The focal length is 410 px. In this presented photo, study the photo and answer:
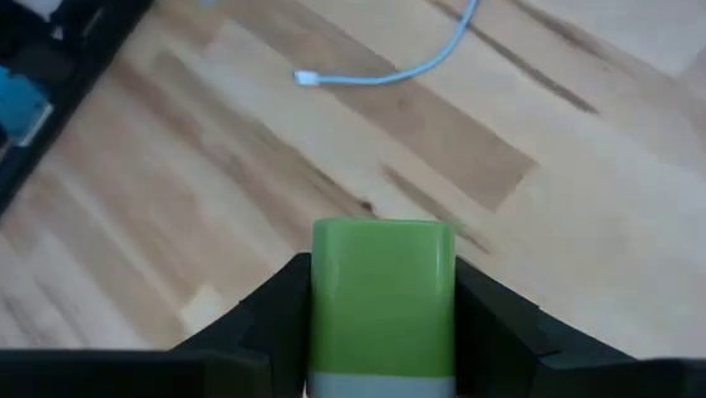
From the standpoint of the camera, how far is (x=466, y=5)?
30.4 cm

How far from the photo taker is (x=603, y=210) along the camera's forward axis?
0.259 metres

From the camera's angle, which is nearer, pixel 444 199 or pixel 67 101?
pixel 444 199

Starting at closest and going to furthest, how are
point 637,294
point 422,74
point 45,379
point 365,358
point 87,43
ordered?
1. point 45,379
2. point 365,358
3. point 637,294
4. point 422,74
5. point 87,43

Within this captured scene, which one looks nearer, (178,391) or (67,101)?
(178,391)

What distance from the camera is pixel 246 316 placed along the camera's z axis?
0.067 metres

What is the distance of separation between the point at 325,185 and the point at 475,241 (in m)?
0.116

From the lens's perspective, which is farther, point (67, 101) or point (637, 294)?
point (67, 101)

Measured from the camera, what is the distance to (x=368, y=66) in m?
0.319

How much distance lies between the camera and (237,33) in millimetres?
359

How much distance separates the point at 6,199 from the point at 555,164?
50.9 centimetres

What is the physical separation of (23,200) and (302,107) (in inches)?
12.53

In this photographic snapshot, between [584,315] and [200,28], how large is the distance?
383 mm

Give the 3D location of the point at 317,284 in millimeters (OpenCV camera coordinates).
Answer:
(-8, 18, 86)

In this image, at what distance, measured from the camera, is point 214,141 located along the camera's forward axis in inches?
13.73

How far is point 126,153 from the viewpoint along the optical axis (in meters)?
0.375

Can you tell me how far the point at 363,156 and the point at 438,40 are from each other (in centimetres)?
10.3

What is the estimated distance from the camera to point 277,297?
76mm

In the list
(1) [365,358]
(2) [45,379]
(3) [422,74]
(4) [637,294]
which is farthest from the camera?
(3) [422,74]

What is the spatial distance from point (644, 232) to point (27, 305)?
1.709 ft

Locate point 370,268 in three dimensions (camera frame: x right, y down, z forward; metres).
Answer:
(0.004, 0.015, 0.087)

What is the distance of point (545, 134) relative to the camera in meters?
0.276

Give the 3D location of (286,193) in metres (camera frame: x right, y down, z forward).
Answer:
(-0.053, -0.004, 0.322)
